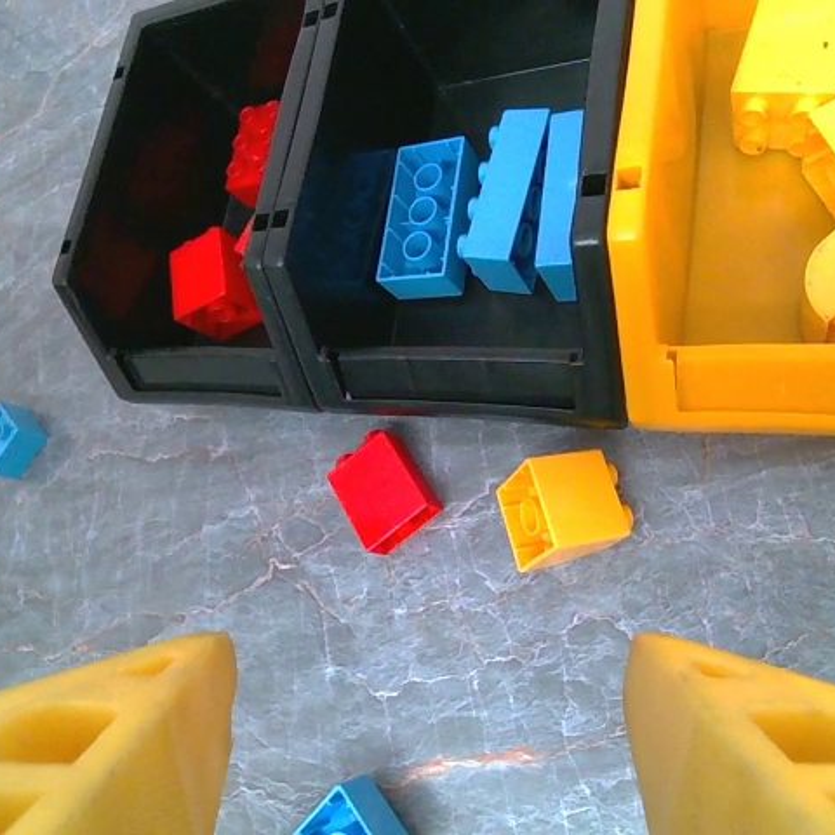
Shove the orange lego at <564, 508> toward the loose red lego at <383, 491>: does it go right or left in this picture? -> Left.
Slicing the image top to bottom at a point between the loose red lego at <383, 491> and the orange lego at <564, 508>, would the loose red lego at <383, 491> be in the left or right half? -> Left.
